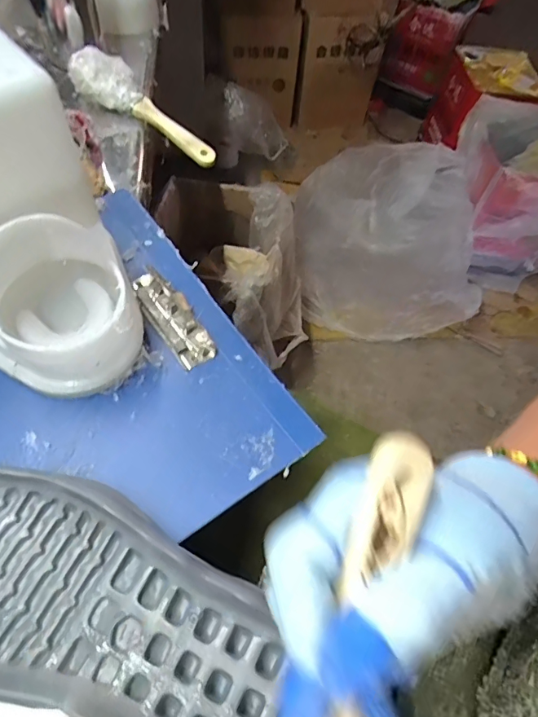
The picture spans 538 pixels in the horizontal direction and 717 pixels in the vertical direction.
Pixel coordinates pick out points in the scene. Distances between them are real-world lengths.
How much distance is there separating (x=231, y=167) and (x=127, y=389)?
4.361ft

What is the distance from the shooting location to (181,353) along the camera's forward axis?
36.7cm

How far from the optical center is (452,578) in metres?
0.15

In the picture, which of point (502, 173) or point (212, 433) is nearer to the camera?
point (212, 433)

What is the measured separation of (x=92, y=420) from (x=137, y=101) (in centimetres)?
37.7

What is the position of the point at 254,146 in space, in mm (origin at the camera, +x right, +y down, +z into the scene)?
(-43, -644, 1405)

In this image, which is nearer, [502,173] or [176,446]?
[176,446]

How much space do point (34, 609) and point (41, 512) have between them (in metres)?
0.05

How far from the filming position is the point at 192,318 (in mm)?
376

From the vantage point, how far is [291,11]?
1.33m

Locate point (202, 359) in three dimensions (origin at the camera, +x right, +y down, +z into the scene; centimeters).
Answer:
(-5.3, 0.1, 36.9)

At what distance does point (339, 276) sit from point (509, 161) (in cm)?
52.4

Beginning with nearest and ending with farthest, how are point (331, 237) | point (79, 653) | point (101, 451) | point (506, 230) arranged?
point (79, 653) → point (101, 451) → point (331, 237) → point (506, 230)

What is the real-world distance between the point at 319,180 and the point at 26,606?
1227 millimetres

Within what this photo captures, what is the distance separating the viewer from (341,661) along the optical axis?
5.40 inches

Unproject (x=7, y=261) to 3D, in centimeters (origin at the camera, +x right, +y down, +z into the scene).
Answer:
(-16.6, -6.2, 29.6)

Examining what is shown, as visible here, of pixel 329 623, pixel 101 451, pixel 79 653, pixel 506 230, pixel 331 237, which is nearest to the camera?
pixel 329 623

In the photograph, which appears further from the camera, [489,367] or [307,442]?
[489,367]

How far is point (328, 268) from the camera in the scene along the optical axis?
117.6 cm

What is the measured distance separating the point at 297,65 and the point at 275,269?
95.7 centimetres

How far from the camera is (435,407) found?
118.2 cm

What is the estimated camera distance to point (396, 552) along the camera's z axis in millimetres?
155

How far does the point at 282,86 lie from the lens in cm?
156.4
